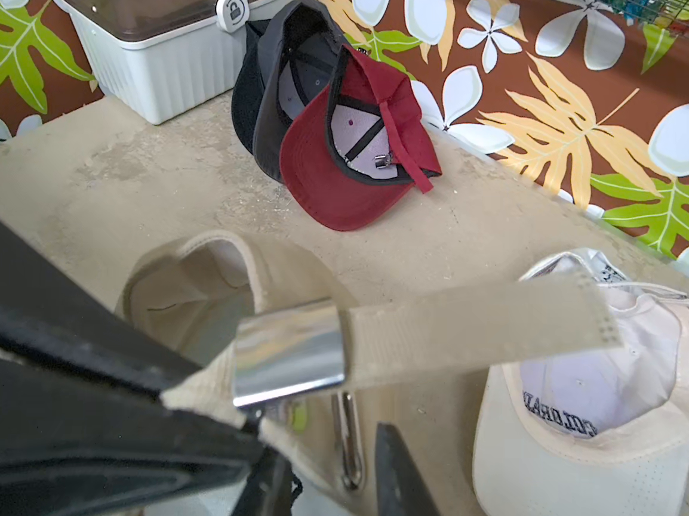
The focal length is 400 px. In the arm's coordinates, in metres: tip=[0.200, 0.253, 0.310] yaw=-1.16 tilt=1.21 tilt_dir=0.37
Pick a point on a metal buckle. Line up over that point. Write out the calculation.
Metal buckle: at (290, 358)
Where the gripper would land: (332, 452)
Offset right in the image ≈ -0.011 m
Offset up in the image ≈ 0.005 m
Image right, in the arm's axes = (cos(yaw), sin(yaw)) = (cos(-1.16), sin(-1.16)) = (0.399, -0.917)
Image up, in the arm's axes = (-sin(yaw), cos(yaw)) = (0.917, 0.399)
Move = offset right * image right + offset up * image up = -0.011 * (0.399, -0.917) + 0.005 * (0.917, 0.399) = (0.000, 0.012) m
Goal = tip + move = (0.200, 0.253) + (0.000, 0.012) = (0.200, 0.265) m
Length of the move = sqrt(0.000^2 + 0.012^2) = 0.012 m
Lined up already (within 0.02 m)? 0.012 < 0.02, so yes
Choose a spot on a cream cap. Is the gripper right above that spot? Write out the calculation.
Cream cap: at (590, 460)
Where the gripper would land: (332, 452)
Offset right in the image ≈ 0.254 m
Offset up in the image ≈ 0.072 m
Image right, in the arm's axes = (cos(yaw), sin(yaw)) = (cos(-1.16), sin(-1.16)) = (0.399, -0.917)
Image up, in the arm's axes = (-sin(yaw), cos(yaw)) = (0.917, 0.399)
Move = offset right * image right + offset up * image up = 0.254 * (0.399, -0.917) + 0.072 * (0.917, 0.399) = (0.167, -0.204) m
Goal = tip + move = (0.200, 0.253) + (0.167, -0.204) = (0.367, 0.049) m
Length of the move = sqrt(0.167^2 + (-0.204)^2) = 0.264 m
Lined up (within 0.02 m)? 0.264 >= 0.02, so no
